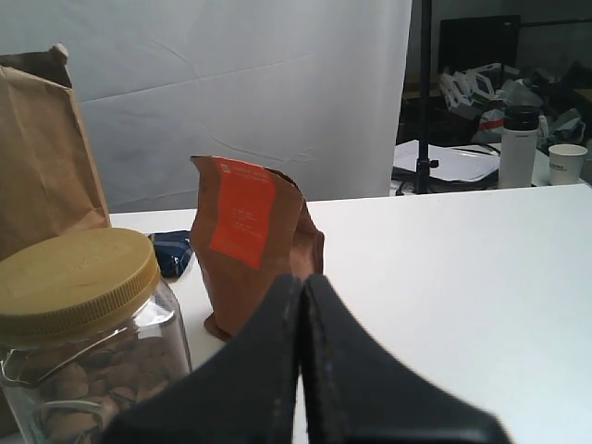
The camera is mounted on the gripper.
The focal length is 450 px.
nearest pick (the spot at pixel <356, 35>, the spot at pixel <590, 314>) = spot at pixel <590, 314>
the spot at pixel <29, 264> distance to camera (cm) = 26.8
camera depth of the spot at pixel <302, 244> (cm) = 37.2
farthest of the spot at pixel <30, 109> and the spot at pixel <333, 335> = spot at pixel <30, 109>
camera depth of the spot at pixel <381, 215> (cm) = 66.4
